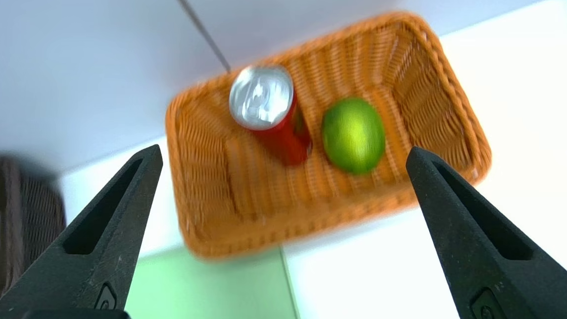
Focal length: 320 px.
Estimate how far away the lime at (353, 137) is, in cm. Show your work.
Physical size ~ 8.0 cm
Edge pixels: (349, 98), (358, 174)
Size in pixels = sqrt((358 - 349)**2 + (174 - 98)**2) = 77 px
Distance = focal length * physical size / size in pixels = 320 * 8.0 / 77 = 33.2 cm
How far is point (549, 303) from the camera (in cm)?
6.2
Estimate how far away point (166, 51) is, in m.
0.322
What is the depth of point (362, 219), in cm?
28.6
